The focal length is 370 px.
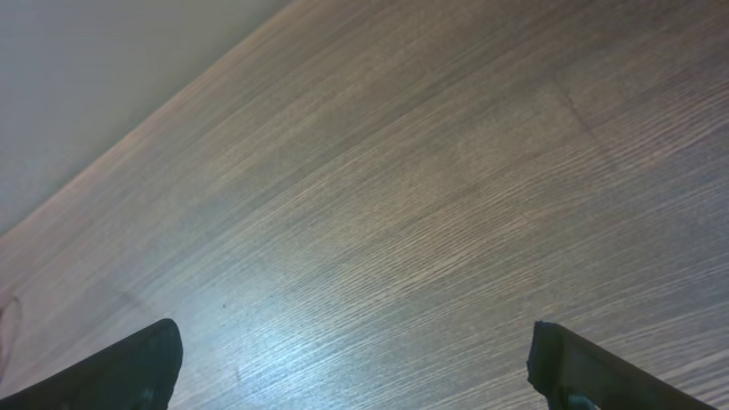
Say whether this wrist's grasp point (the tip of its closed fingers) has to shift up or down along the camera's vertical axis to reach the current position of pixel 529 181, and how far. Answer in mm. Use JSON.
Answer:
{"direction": "up", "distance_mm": 53}

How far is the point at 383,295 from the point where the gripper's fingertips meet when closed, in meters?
0.23

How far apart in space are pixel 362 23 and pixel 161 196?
323 mm

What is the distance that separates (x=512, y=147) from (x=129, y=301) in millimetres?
456

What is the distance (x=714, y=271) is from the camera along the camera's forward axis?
23.7 cm

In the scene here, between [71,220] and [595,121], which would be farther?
[71,220]

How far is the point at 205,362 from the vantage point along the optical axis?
0.37m

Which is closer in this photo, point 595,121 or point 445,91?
point 595,121

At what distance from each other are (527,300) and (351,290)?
14.5 centimetres

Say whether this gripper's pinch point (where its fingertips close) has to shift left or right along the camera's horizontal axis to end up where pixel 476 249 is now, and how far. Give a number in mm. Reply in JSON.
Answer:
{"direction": "right", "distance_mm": 94}

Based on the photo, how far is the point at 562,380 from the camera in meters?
0.08

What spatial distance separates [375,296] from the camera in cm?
32.2

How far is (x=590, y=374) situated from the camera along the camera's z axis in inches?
2.85

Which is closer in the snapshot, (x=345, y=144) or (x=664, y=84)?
(x=664, y=84)

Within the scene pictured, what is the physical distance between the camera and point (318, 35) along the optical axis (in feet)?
1.41

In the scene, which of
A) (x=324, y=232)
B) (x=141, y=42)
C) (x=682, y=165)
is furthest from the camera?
(x=141, y=42)

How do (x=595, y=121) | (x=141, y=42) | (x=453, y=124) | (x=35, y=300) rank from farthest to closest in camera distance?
1. (x=35, y=300)
2. (x=141, y=42)
3. (x=453, y=124)
4. (x=595, y=121)

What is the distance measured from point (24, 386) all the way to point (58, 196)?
0.26 metres

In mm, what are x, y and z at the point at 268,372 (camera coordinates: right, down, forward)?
(-86, 158, 343)

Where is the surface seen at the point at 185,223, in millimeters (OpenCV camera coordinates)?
(-208, 23, 436)

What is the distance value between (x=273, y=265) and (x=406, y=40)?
266 mm

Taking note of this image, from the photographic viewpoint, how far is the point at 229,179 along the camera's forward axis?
0.43 m

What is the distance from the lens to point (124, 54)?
0.45 meters

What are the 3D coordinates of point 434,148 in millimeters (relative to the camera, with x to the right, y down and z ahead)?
(67, -51, 336)

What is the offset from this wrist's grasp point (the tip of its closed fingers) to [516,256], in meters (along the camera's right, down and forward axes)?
(0.121, 0.006, 0.191)

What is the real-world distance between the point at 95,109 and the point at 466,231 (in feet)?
1.66

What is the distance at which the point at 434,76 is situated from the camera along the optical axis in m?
0.35
